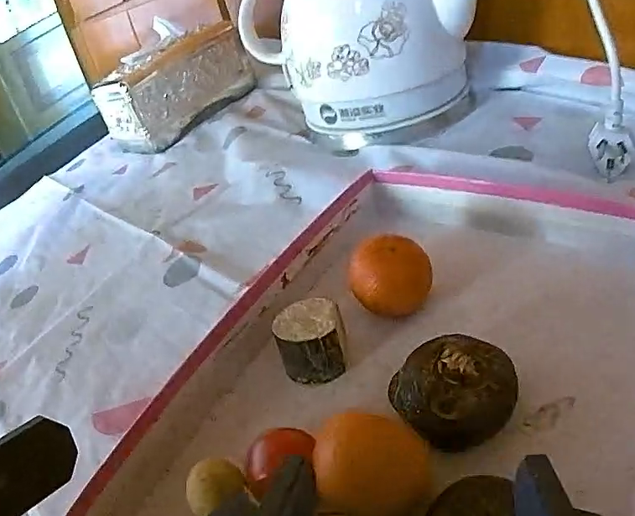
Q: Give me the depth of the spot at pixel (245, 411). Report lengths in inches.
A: Looks like 8.9in.
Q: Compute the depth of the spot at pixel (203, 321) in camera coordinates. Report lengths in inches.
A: Close to 11.5in.
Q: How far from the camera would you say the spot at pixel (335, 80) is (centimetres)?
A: I'd say 38.1cm.
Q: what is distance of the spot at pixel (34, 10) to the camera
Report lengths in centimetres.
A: The depth is 335.6cm.
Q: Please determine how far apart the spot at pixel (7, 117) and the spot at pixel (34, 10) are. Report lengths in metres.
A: roughly 0.871m
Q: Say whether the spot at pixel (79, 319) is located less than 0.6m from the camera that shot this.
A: yep
